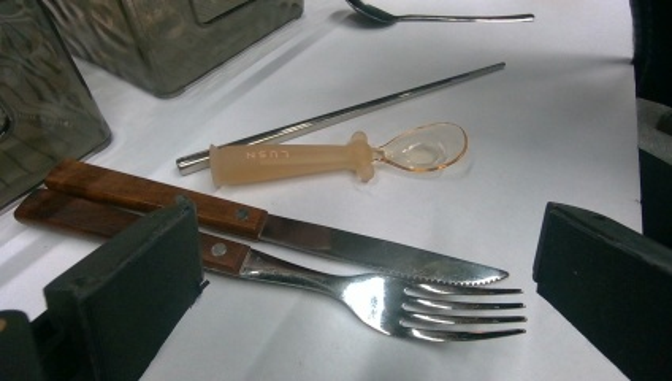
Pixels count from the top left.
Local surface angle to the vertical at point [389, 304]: 87 degrees
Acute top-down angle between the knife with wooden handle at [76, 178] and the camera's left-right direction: 12 degrees
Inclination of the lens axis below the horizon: 51 degrees
